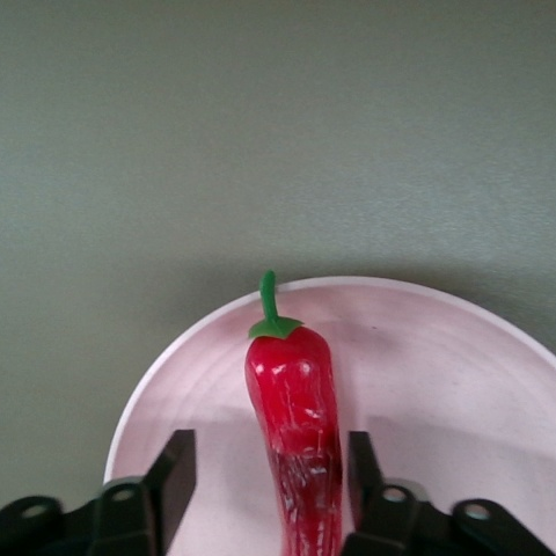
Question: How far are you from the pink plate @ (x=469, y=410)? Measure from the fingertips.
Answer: 7.3 cm.

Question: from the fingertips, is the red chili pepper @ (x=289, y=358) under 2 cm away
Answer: No.

